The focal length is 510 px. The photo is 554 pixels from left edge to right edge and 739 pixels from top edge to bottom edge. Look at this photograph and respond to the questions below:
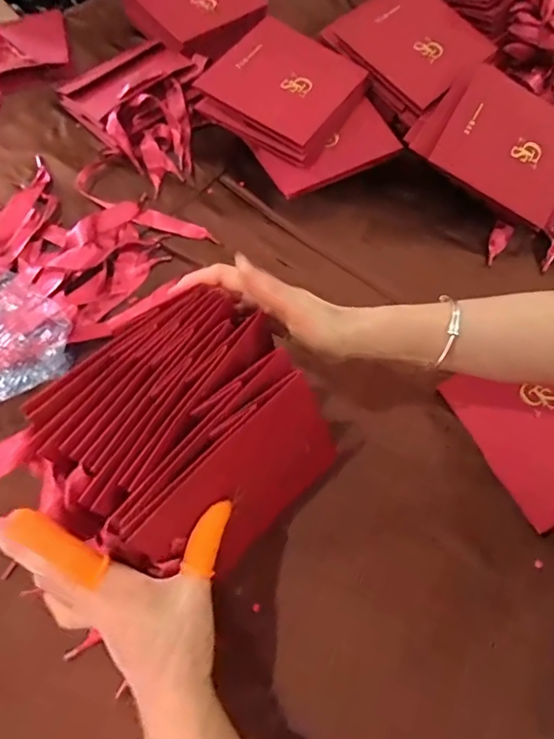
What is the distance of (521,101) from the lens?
516mm

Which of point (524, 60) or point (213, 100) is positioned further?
point (524, 60)

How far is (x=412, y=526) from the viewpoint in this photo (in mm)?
438

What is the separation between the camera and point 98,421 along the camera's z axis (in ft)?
1.095

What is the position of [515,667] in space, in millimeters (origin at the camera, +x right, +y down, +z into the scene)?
(185, 224, 413)

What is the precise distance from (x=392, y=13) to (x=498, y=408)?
0.463 metres

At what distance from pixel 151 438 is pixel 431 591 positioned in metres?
0.266

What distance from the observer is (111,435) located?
0.330m

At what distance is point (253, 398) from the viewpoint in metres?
0.331

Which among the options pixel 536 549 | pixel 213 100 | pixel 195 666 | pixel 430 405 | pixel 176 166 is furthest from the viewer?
pixel 176 166

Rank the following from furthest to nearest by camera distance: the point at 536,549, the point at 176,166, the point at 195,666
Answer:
the point at 176,166 > the point at 536,549 > the point at 195,666

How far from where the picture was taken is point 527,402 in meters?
0.440

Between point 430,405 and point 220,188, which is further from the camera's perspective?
point 220,188

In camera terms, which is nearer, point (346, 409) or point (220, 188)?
point (346, 409)

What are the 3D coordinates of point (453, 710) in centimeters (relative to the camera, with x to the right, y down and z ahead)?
(13.6, 25.4, 41.7)

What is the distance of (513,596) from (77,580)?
32.2cm

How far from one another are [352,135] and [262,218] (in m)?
0.135

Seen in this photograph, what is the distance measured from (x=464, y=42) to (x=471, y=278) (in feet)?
0.971

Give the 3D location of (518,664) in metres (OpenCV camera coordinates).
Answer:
(0.187, 0.223, 0.413)

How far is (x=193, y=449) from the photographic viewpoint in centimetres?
32.7

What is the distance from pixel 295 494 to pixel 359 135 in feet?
1.236

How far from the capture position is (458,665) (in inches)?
16.64

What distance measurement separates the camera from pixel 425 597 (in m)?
0.434
